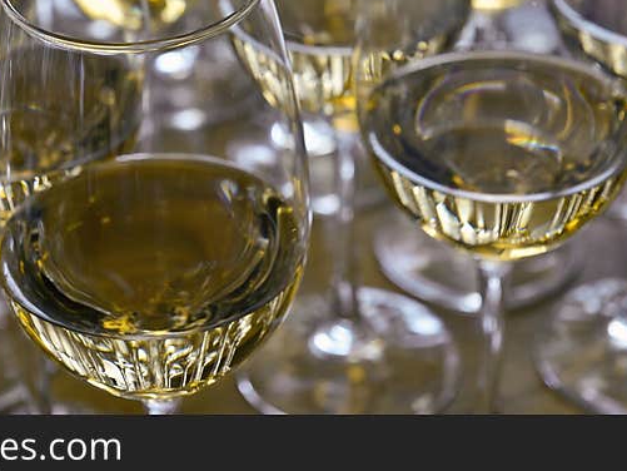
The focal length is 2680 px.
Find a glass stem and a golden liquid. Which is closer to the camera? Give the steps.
Glass stem: at (344, 233), depth ≈ 80.2 cm
Golden liquid: at (150, 271), depth ≈ 65.4 cm
Compare the depths: 65.4 < 80.2
Closer to the camera: golden liquid
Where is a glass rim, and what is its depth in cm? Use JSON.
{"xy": [137, 44], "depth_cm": 60.6}
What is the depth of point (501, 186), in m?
0.696
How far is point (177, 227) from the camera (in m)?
0.655
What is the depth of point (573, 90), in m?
0.700
